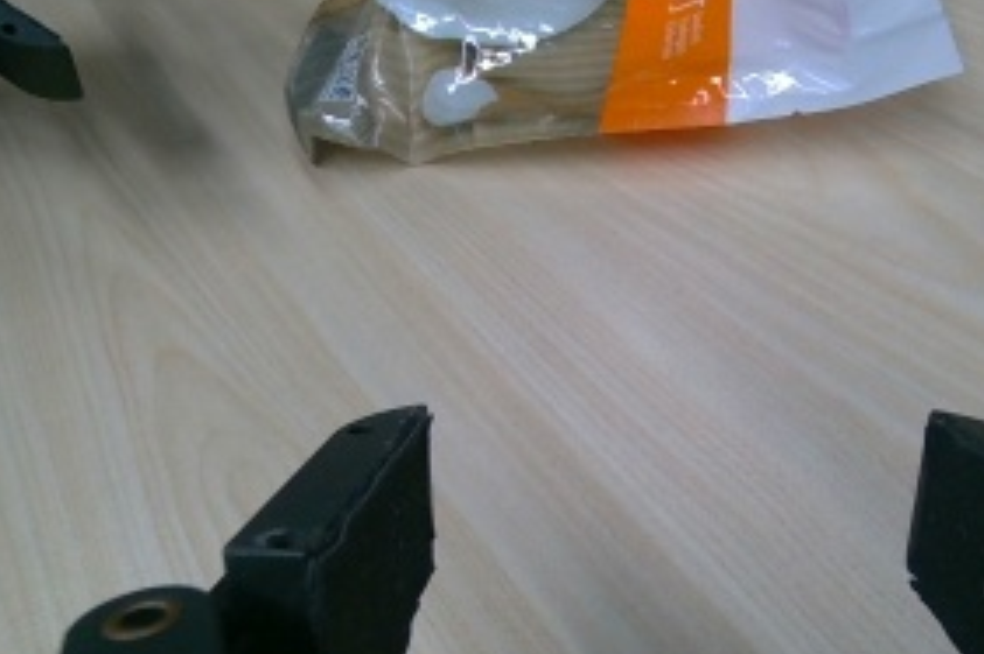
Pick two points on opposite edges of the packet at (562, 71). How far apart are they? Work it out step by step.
Physical size ≈ 20.8 cm
Endpoints: (292, 71), (957, 71)
Size in the image = 957 - 292 = 665 px
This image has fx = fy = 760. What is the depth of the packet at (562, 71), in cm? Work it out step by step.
Distance = focal length × physical size / size in the image = 760 × 20.8 / 665 = 23.8 cm
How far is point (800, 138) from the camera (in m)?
0.221
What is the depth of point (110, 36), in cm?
32.5
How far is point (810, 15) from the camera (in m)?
0.230
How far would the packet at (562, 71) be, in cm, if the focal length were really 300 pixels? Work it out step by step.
Distance = focal length × physical size / size in the image = 300 × 20.8 / 665 = 9.4 cm
